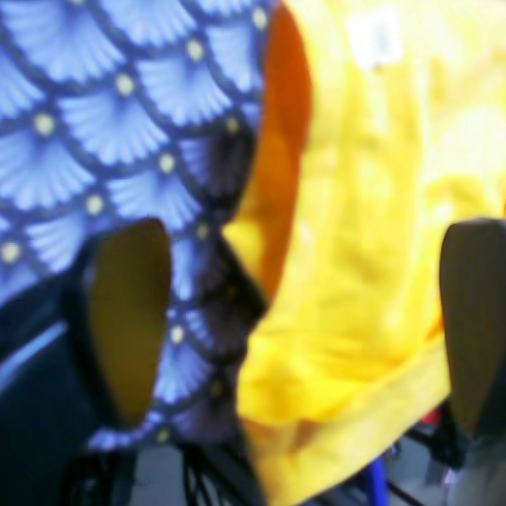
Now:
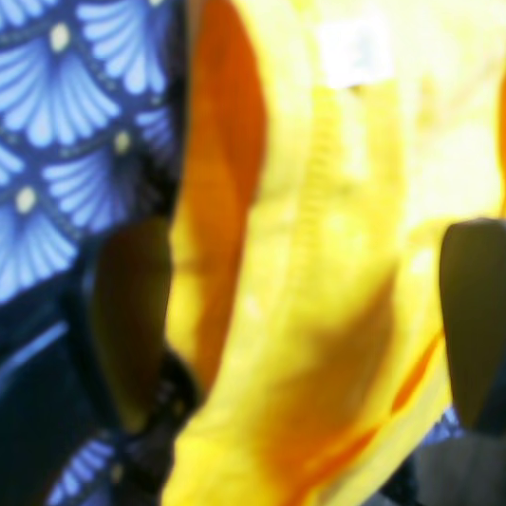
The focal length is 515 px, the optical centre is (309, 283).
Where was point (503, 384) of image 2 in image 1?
on the gripper
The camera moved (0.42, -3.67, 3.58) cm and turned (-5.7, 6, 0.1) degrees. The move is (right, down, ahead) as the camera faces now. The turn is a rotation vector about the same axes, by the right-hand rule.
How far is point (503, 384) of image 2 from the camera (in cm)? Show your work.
Match in image 1: it moves with the camera, so can't triangulate
Depth by eye ≈ 8.2 cm
